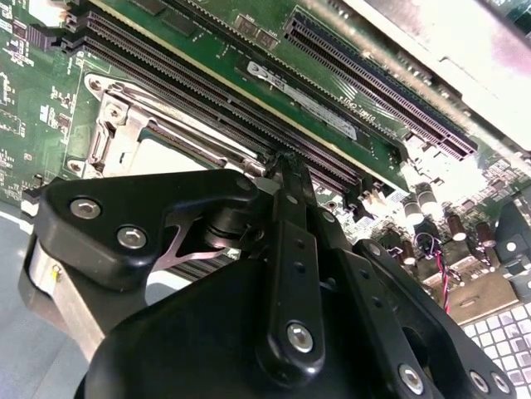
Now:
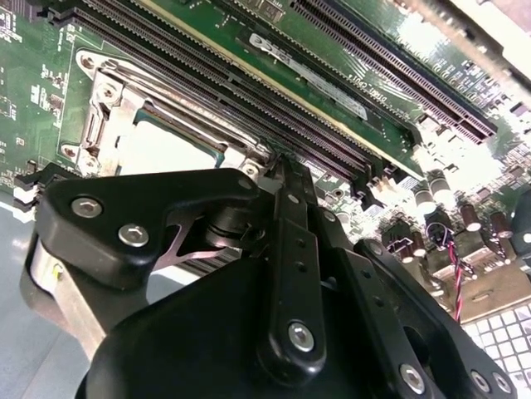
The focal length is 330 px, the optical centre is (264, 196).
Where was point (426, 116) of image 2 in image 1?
[412, 134]
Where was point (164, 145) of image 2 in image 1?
[167, 161]
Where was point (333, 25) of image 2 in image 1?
[324, 54]
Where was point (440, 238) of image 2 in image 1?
[428, 247]
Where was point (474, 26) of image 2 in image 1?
[437, 76]
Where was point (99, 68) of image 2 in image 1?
[106, 90]
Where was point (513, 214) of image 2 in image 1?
[496, 224]
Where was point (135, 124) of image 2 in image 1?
[139, 141]
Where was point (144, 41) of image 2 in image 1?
[149, 65]
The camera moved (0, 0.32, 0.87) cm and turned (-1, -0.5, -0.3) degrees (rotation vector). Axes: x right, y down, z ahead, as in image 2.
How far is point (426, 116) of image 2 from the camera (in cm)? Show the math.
Match in image 1: (412, 134)
Lens distortion: small
With the camera's turn undone = (412, 134) rotated by (1, 0.5, 0.3) degrees = (416, 129)
Disparity in y = 129 - 116 = 13 px
Pixels from centre = 129 - 196 = -67 px
Depth = (focal length * move down - pixels from centre * move ahead) / disparity = (330 * 0.32 - (-67) * 0.87) / 13 = (105.6 - (-58.29)) / 13 = 163.89 / 13 = 12.6 cm
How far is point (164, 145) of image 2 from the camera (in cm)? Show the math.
Match in image 1: (167, 161)
Lens distortion: small
With the camera's turn undone = (167, 161) rotated by (1, 0.5, 0.3) degrees = (170, 155)
Disparity in y = 155 - 145 = 10 px
Pixels from centre = 155 - 196 = -41 px
Depth = (focal length * move down - pixels from centre * move ahead) / disparity = (330 * 0.32 - (-41) * 0.87) / 10 = (105.6 - (-35.67)) / 10 = 141.27 / 10 = 14.1 cm
